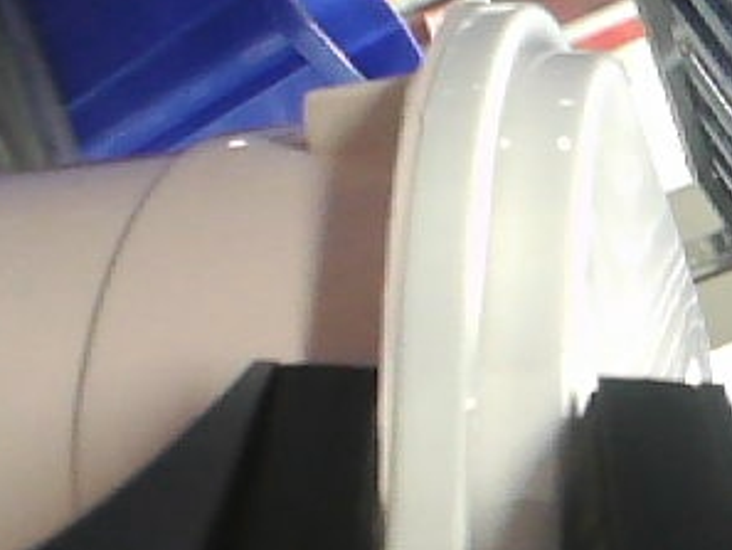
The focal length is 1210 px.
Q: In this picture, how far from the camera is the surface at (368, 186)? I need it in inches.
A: 6.1 inches
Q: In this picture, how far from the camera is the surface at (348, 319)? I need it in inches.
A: 5.5 inches
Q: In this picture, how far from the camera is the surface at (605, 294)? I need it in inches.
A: 5.1 inches
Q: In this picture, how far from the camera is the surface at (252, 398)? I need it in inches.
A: 4.2 inches
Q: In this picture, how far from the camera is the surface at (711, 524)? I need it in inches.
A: 3.6 inches
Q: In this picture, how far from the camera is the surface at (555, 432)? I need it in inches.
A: 4.2 inches
